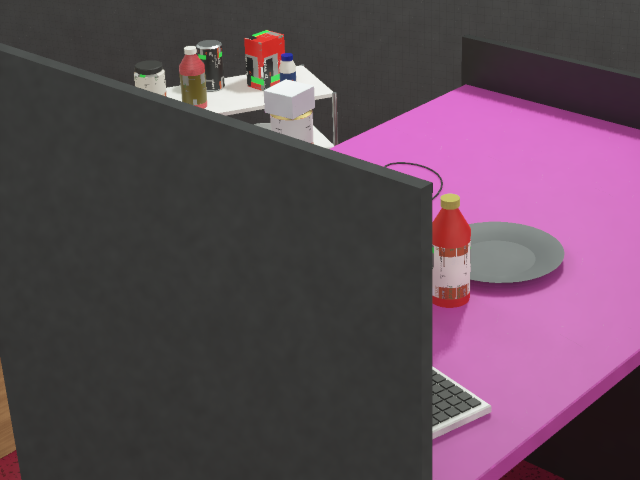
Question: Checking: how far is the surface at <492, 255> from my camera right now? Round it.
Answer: 223 centimeters

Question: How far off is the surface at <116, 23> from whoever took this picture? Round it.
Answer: 508 centimeters

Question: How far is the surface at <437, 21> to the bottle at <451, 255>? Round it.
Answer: 261 centimeters

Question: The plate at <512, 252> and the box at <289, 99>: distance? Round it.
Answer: 46 centimeters

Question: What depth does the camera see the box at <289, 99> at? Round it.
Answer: 226 centimeters

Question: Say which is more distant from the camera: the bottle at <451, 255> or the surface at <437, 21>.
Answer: the surface at <437, 21>

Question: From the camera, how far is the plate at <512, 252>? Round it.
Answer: 224 centimeters

